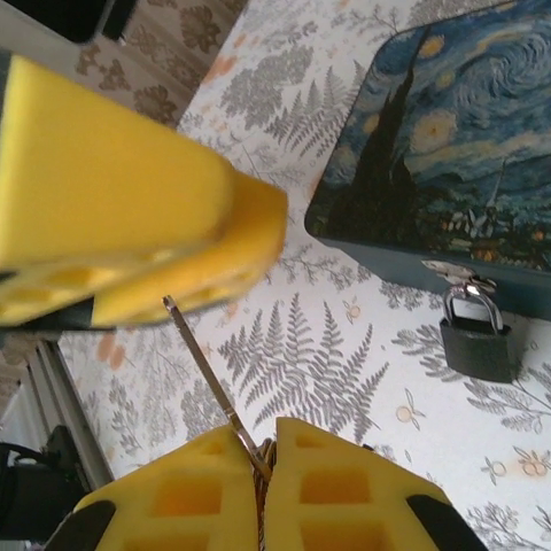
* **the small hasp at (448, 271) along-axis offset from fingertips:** 10 cm
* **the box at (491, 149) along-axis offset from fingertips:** 12 cm
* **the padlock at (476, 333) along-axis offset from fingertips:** 10 cm
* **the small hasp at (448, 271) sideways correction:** right by 8 cm
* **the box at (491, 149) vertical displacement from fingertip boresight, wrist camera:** up by 4 cm
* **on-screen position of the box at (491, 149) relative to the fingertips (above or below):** above
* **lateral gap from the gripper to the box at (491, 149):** right by 10 cm
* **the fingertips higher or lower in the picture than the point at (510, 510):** higher
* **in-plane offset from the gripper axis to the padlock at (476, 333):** right by 10 cm, then down by 4 cm
